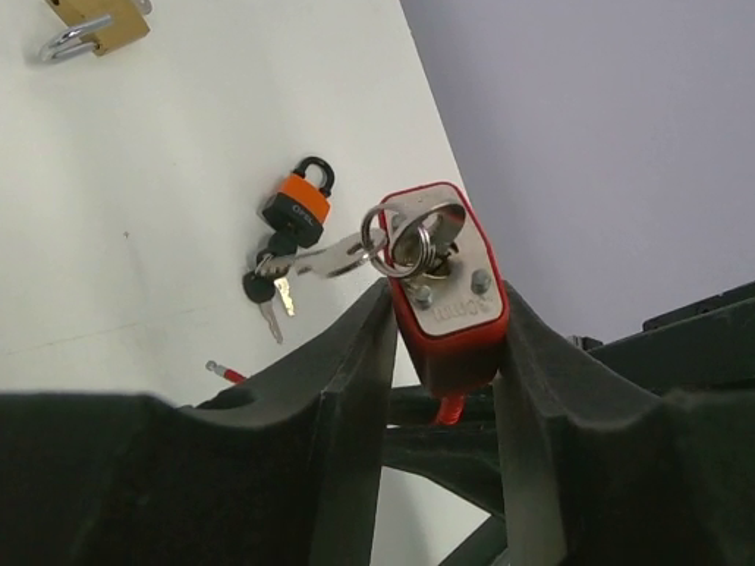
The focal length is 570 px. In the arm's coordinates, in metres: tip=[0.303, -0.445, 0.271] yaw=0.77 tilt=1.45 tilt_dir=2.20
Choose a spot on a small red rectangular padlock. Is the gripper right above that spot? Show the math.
Small red rectangular padlock: at (453, 308)
Going straight down, the gripper lands at: (75, 415)
Error right in the image ≈ -0.022 m (measured in the arm's xy plane; from this camera angle, the point appears right of the landing spot)
Error up in the image ≈ -0.016 m (measured in the arm's xy plane; from this camera angle, the point appears above the landing spot)
Image right, in the arm's axes = (cos(yaw), sin(yaw)) = (cos(0.77), sin(0.77)) = (0.718, 0.696)
Image up, in the arm's axes = (-sin(yaw), cos(yaw)) = (-0.696, 0.718)
Move = error right * image right + error up * image up = -0.022 * (0.718, 0.696) + (-0.016) * (-0.696, 0.718) = (-0.005, -0.027) m
Goal = tip + move = (0.303, -0.445) + (-0.005, -0.027) = (0.298, -0.472) m
Length of the move = sqrt((-0.005)^2 + (-0.027)^2) = 0.027 m
Lined up (within 0.02 m)? 0.027 >= 0.02, so no
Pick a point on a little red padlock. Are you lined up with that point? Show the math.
Little red padlock: at (299, 207)
Going straight down, the gripper lands at: (75, 415)
Error right in the image ≈ 0.099 m
Error up in the image ≈ 0.161 m
Image right, in the arm's axes = (cos(yaw), sin(yaw)) = (cos(0.77), sin(0.77)) = (0.718, 0.696)
Image up, in the arm's axes = (-sin(yaw), cos(yaw)) = (-0.696, 0.718)
Move = error right * image right + error up * image up = 0.099 * (0.718, 0.696) + 0.161 * (-0.696, 0.718) = (-0.041, 0.185) m
Goal = tip + move = (0.303, -0.445) + (-0.041, 0.185) = (0.262, -0.260) m
Length of the move = sqrt((-0.041)^2 + 0.185^2) = 0.189 m
Lined up (within 0.02 m)? 0.189 >= 0.02, so no
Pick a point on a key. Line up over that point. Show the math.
Key: at (261, 291)
Going straight down, the gripper lands at: (75, 415)
Error right in the image ≈ 0.089 m
Error up in the image ≈ 0.096 m
Image right, in the arm's axes = (cos(yaw), sin(yaw)) = (cos(0.77), sin(0.77)) = (0.718, 0.696)
Image up, in the arm's axes = (-sin(yaw), cos(yaw)) = (-0.696, 0.718)
Move = error right * image right + error up * image up = 0.089 * (0.718, 0.696) + 0.096 * (-0.696, 0.718) = (-0.003, 0.131) m
Goal = tip + move = (0.303, -0.445) + (-0.003, 0.131) = (0.300, -0.314) m
Length of the move = sqrt((-0.003)^2 + 0.131^2) = 0.131 m
Lined up already (within 0.02 m)? 0.131 >= 0.02, so no
